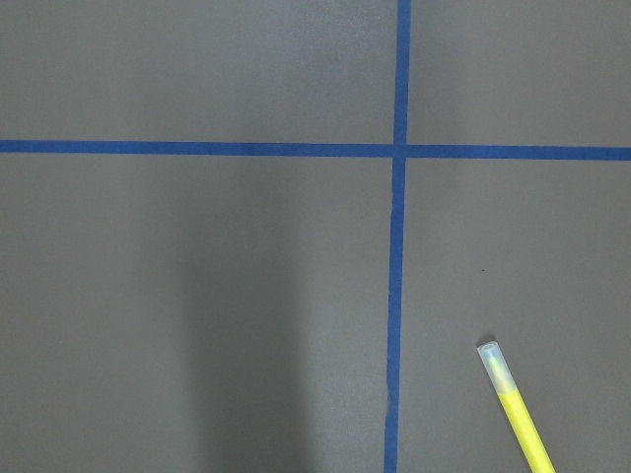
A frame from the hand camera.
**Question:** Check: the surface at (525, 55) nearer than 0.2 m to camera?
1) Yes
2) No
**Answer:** 2

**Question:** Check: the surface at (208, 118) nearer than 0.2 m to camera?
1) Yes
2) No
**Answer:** 2

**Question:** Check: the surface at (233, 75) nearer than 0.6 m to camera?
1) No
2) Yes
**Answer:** 2

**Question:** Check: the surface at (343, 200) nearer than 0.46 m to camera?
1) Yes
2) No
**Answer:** 1

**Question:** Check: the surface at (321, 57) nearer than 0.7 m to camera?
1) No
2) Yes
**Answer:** 2

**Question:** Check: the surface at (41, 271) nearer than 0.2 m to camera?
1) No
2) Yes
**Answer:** 1

